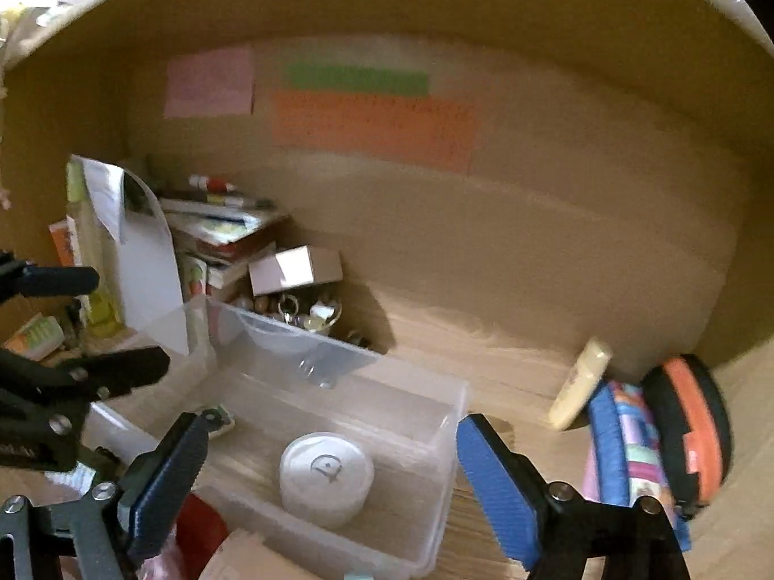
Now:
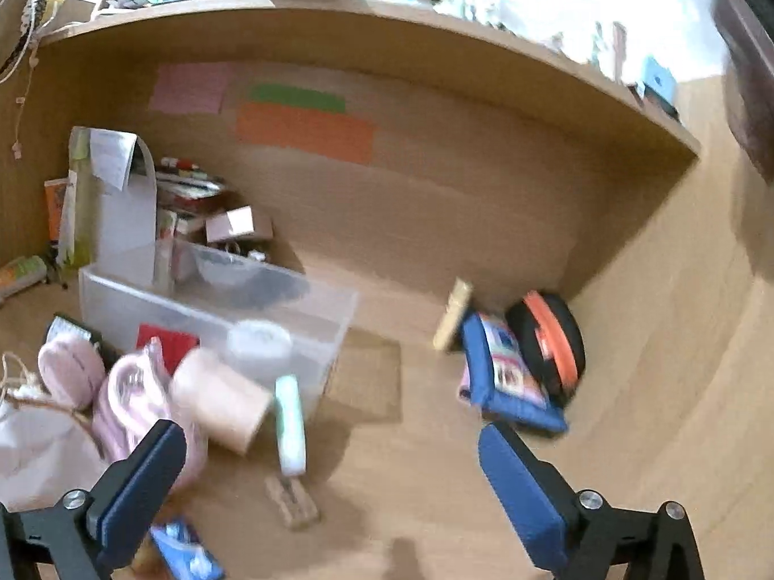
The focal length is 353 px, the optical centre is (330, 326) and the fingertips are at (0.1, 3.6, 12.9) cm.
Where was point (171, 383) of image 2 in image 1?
out of view
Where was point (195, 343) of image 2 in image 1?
[230, 529]
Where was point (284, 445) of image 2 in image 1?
out of view
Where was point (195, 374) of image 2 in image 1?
out of view
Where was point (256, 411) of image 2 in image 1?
out of view
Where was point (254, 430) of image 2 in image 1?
out of view
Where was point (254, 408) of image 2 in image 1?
out of view
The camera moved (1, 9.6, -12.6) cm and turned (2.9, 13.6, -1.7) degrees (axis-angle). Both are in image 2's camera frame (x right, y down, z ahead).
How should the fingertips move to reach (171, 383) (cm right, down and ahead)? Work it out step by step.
Match in image 1: out of view, so can't triangulate
Depth ≈ 22.4 cm
Right of the camera ≈ -11.1 cm
Down from the camera ≈ 3.9 cm
From the fingertips = (right, down, depth) - fingertips = (-11.1, 3.9, 22.4) - (0.1, 3.6, 12.9) = (-11.2, 0.3, 9.5) cm
Between the fingers? no
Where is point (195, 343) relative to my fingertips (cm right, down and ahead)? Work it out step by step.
Match in image 1: (230, 529)
Lens distortion: too large to triangulate
Depth ≈ 25.7 cm
Right of the camera ≈ -10.4 cm
Down from the camera ≈ 1.3 cm
From the fingertips = (right, down, depth) - fingertips = (-10.4, 1.3, 25.7) - (0.1, 3.6, 12.9) = (-10.5, -2.3, 12.8) cm
Between the fingers? no
